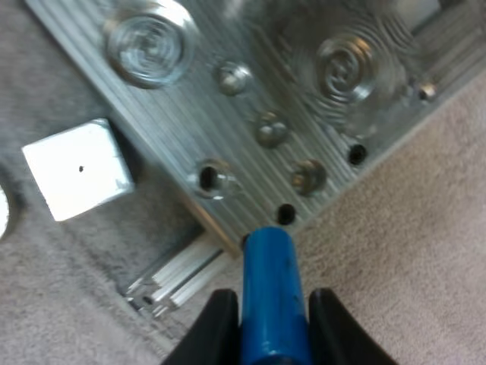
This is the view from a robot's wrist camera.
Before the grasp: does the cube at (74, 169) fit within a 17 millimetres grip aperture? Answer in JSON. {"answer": false}
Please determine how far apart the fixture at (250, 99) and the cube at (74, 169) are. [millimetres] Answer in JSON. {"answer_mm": 93}
